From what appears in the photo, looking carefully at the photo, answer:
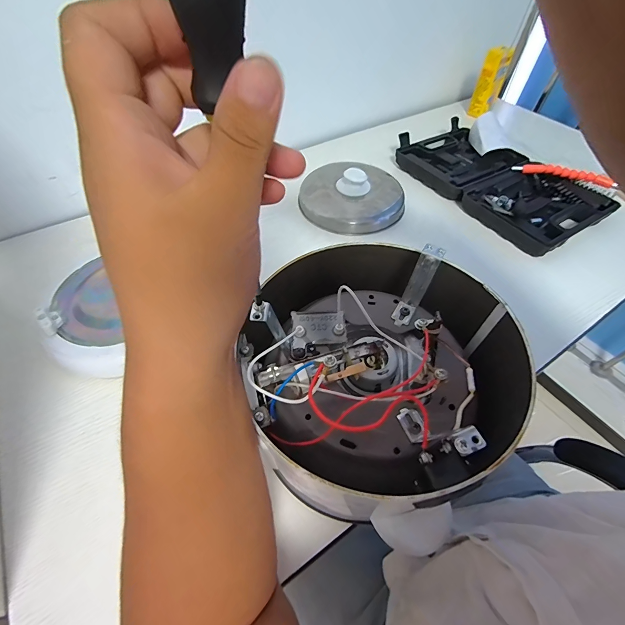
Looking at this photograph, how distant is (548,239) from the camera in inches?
19.66

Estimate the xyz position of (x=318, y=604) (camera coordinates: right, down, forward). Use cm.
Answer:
(0.7, 34.8, 38.3)

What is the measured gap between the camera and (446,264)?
0.932 ft

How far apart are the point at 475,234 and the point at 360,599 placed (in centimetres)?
55.3

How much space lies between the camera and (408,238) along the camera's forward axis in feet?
1.80

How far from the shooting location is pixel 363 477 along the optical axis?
226 millimetres

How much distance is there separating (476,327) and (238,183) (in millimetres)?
256

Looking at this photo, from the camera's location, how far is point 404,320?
0.29 metres

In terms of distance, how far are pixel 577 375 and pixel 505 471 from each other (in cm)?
93.8

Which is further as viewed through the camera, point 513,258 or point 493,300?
point 513,258

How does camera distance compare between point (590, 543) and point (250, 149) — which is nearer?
point (250, 149)

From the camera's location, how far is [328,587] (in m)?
0.39

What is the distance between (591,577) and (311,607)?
322 mm

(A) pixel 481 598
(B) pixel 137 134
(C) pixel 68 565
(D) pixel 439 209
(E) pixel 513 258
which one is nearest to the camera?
(B) pixel 137 134

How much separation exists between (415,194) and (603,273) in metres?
0.32

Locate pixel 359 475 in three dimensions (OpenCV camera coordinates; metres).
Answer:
(0.033, 0.115, 0.227)

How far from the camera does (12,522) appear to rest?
285mm

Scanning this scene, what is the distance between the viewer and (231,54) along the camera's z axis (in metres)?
0.11

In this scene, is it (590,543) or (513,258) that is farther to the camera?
(513,258)

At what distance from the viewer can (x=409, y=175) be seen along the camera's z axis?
64.2cm

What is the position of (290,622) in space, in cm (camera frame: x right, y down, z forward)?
(-1.4, 20.5, 21.3)

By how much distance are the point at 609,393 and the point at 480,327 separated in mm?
1211

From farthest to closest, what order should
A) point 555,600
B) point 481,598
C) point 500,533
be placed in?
point 500,533 → point 481,598 → point 555,600
